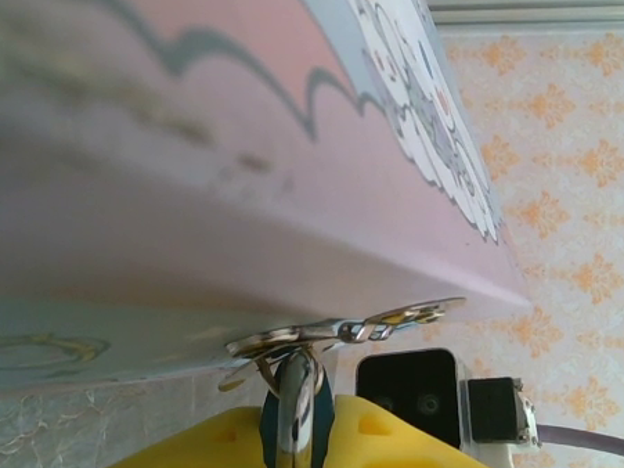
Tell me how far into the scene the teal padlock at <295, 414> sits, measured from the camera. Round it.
7 centimeters
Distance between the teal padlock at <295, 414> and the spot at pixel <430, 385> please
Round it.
15 centimeters
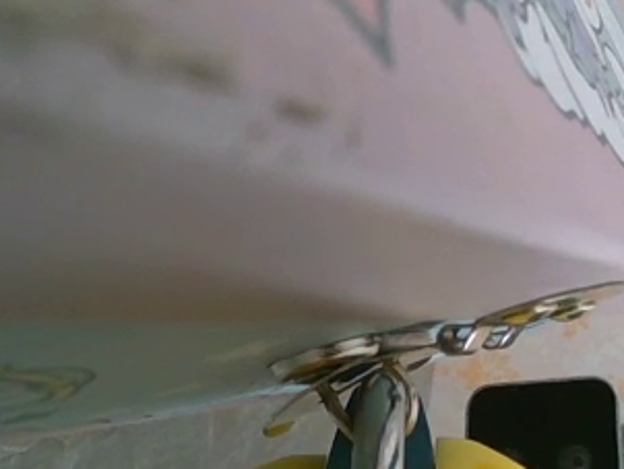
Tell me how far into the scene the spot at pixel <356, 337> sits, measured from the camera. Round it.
8 centimeters
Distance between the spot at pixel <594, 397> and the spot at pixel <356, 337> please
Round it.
15 centimeters
